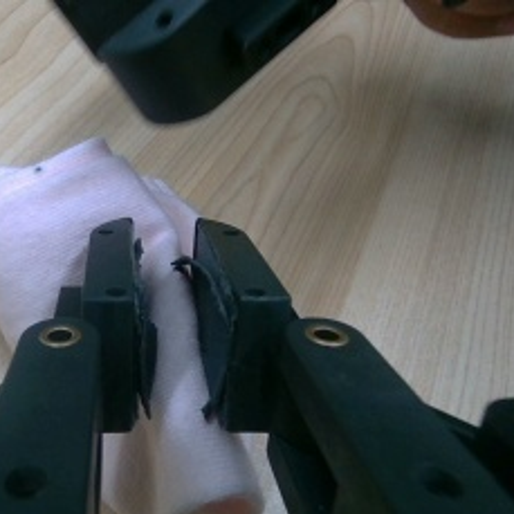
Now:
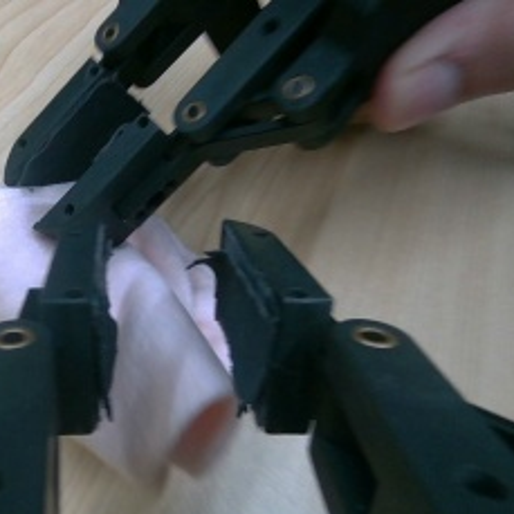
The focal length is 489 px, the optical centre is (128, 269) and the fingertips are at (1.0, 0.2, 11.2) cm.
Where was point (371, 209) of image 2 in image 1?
[428, 204]
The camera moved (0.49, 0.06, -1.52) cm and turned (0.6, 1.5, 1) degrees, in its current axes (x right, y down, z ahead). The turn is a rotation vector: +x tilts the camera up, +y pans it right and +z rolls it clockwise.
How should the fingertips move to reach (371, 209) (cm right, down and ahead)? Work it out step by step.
In image 1: (428, 204)
Lens distortion: small
With the camera's turn undone = (428, 204) rotated by (-0.6, -1.5, -1) degrees = (409, 205)
Shift in x = 409 − 371 = 38 px
Pixels from centre = 409 − 128 = 281 px
Depth = (focal length × move right − pixels from centre × move ahead) ÷ shift = (489 × 0.49 − 281 × (-1.52)) ÷ 38 = (239.61 − (-427.12)) ÷ 38 = 666.73 ÷ 38 = 17.5 cm
Right of the camera = (x − centre x) × depth ÷ focal length = (371 − 128) × 17.5 ÷ 489 = 8.7 cm
Down from the camera = (y − centre y) × depth ÷ focal length = (209 − 269) × 17.5 ÷ 489 = -2.1 cm
Offset = (right, down, depth) − fingertips = (8.7, -2.1, 17.5) − (1.0, 0.2, 11.2) = (7.7, -2.3, 6.3) cm
Would the fingertips close on that exact spot? no
